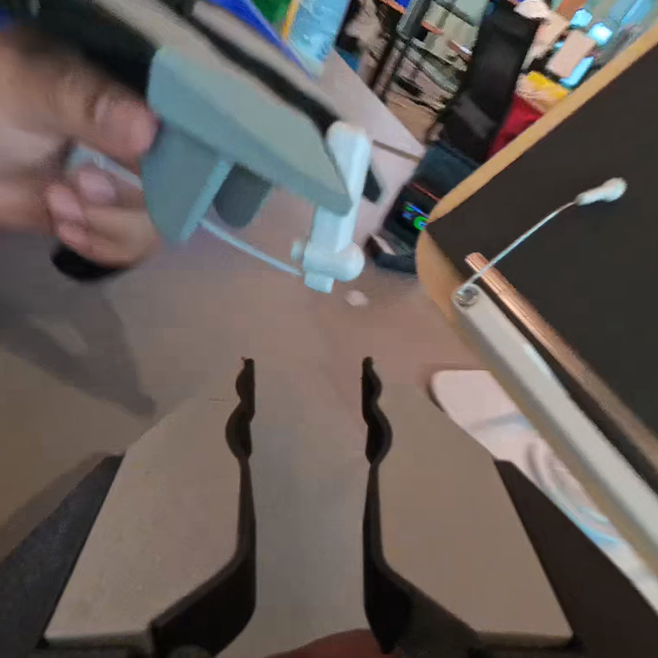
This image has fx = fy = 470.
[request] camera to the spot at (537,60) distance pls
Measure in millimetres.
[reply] 4381 millimetres.
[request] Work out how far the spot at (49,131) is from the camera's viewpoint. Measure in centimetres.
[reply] 17.5 centimetres.
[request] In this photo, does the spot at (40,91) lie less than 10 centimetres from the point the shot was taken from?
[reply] No.
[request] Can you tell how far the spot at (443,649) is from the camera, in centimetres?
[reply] 5.8 centimetres.
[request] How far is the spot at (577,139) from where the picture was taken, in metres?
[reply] 0.287 metres.
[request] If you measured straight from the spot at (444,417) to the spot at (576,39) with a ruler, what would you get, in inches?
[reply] 206.2 inches.
